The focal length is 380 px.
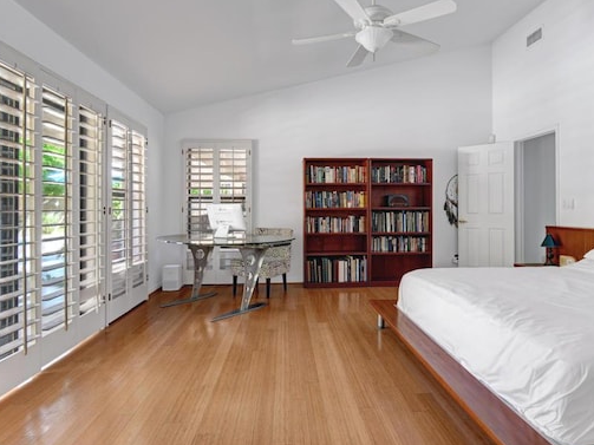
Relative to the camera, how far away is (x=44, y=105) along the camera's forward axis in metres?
2.65

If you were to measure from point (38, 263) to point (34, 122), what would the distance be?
0.91 m

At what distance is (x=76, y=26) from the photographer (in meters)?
2.75

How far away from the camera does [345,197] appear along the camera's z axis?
538cm

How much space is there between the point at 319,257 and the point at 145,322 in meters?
2.52

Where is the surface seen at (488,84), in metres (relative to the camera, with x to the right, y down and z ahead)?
(2.85, -2.05, 5.57)

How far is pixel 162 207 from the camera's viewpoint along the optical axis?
5.39 metres

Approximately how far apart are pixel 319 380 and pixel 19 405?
1.72 metres

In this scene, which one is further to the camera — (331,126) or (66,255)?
(331,126)

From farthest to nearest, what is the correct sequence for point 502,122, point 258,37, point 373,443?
point 502,122 → point 258,37 → point 373,443

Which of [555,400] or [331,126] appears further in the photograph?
[331,126]

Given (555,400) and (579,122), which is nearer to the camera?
(555,400)

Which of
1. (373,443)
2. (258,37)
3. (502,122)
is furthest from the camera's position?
(502,122)

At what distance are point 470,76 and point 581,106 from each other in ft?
6.54

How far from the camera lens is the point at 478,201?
5185 millimetres

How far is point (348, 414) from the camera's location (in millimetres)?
2041

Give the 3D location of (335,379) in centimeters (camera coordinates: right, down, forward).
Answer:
(25, 101, 247)

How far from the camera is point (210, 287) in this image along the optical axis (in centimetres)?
537

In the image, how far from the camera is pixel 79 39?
116 inches

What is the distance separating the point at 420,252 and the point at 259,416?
3968mm

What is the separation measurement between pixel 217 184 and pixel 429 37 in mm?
3409

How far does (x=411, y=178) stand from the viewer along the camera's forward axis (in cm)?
540

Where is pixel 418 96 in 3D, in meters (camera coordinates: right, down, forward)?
(1.80, -1.86, 5.55)
